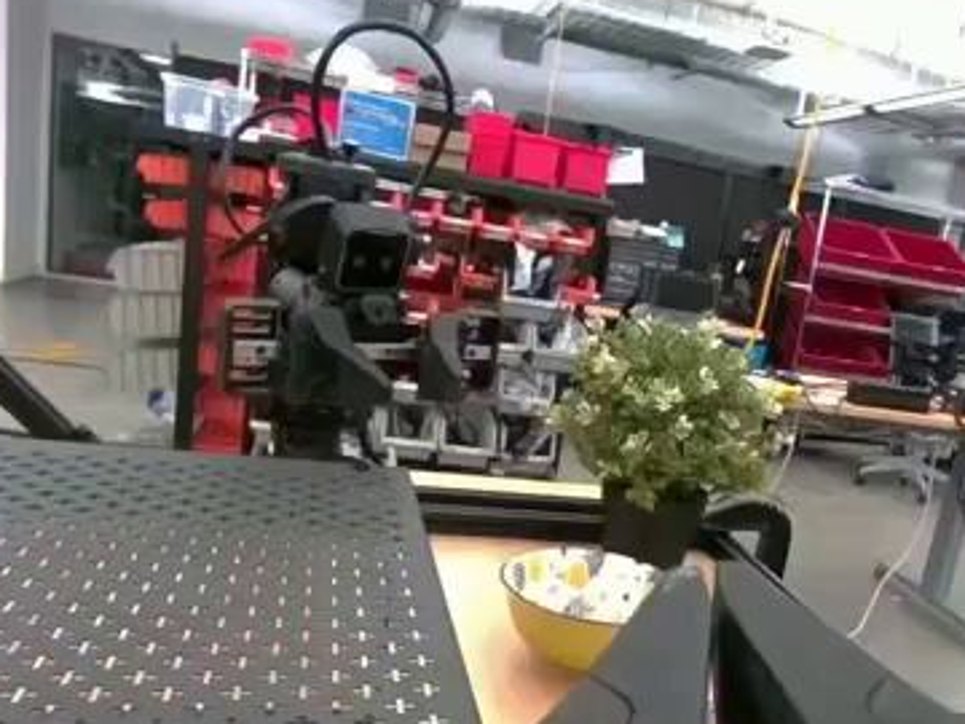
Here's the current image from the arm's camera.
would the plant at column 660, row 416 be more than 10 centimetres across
Yes.

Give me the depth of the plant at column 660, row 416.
62 centimetres.

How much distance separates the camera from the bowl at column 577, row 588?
59 centimetres.

